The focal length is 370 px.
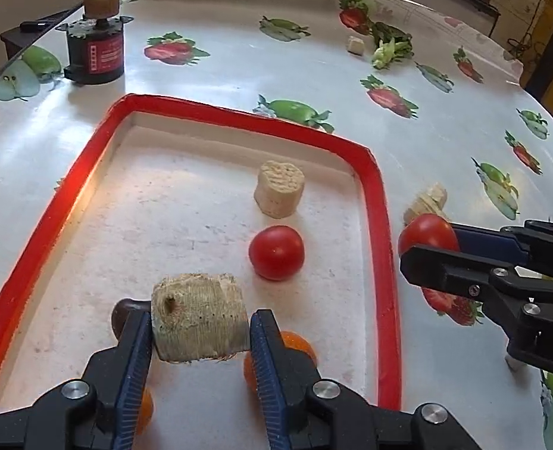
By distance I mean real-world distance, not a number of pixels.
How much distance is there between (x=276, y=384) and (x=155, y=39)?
43.2cm

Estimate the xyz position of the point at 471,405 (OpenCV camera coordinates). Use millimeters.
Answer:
(142, 120, 207)

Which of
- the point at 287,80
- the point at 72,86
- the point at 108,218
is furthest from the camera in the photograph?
the point at 287,80

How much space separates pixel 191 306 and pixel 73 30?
1.026 feet

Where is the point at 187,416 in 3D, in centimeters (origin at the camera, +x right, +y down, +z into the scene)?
(-4.0, 9.5, 16.0)

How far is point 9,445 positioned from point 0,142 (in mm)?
266

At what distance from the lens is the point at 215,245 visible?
0.746 ft

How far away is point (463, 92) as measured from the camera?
55.1 cm

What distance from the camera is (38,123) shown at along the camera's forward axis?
257 mm

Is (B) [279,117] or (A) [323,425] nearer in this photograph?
(A) [323,425]

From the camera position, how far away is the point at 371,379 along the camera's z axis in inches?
7.79

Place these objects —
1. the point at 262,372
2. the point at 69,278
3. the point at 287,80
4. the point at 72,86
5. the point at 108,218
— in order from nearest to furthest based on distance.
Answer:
the point at 262,372 → the point at 69,278 → the point at 108,218 → the point at 72,86 → the point at 287,80

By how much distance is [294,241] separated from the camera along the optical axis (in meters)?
0.21

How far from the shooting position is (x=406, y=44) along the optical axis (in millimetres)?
539

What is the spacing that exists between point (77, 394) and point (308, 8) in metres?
0.64

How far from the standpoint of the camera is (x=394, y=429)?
7.4 cm

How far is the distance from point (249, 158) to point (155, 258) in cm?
11.6

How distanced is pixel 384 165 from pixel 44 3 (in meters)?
1.48

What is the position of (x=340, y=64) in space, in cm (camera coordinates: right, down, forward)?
(9.5, -21.4, 46.1)

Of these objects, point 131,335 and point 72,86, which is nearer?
point 131,335

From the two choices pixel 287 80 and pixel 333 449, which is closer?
pixel 333 449

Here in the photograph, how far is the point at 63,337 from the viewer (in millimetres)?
163

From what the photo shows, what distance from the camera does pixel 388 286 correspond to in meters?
0.22
